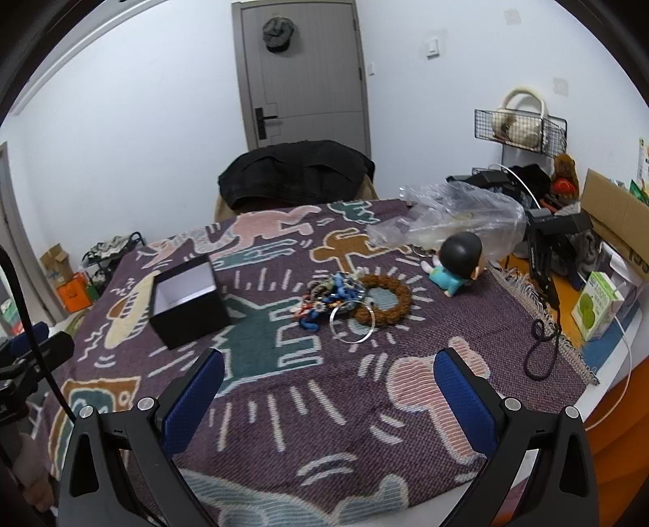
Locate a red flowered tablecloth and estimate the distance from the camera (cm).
not visible
What is the distance between the camera and the grey door near (302, 77)?
approximately 128.3 centimetres
